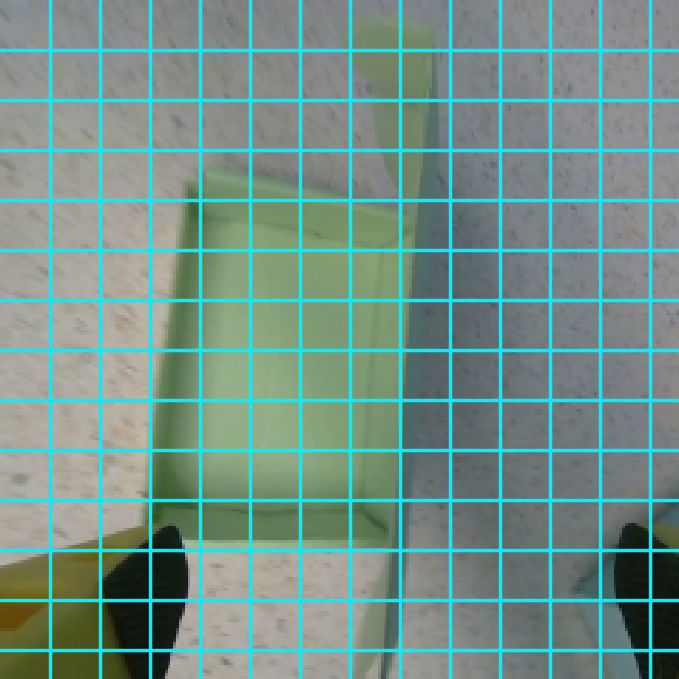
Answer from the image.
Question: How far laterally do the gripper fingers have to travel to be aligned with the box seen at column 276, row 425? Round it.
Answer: left by 6 centimetres

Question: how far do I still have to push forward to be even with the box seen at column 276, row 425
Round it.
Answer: 16 centimetres

